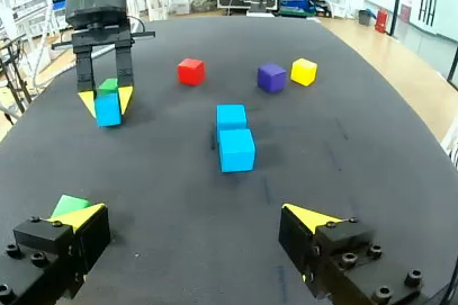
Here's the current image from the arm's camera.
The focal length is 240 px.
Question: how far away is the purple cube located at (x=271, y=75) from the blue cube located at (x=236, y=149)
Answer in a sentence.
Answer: The blue cube located at (x=236, y=149) and the purple cube located at (x=271, y=75) are 6.0 inches apart.

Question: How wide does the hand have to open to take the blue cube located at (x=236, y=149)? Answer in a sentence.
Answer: For the blue cube located at (x=236, y=149), the width is 1.2 inches.

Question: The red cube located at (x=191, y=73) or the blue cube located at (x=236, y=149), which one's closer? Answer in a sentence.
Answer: The blue cube located at (x=236, y=149) and the red cube located at (x=191, y=73) differ in depth, and the closer of them is the blue cube.

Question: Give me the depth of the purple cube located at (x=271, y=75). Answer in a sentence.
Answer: The purple cube located at (x=271, y=75) lies at roughly 12.5 inches from the camera.

